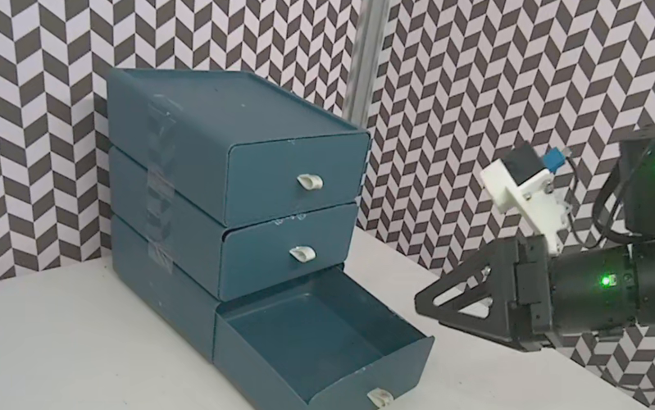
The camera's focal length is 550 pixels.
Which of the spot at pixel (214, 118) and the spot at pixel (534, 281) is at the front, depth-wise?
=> The spot at pixel (534, 281)
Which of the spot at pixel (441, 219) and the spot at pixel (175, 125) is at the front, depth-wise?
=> The spot at pixel (175, 125)
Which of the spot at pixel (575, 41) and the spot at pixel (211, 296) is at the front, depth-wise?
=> The spot at pixel (211, 296)
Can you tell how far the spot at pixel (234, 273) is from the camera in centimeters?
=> Approx. 55.2 centimeters
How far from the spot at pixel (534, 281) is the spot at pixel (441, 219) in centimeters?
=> Approx. 55.3 centimeters
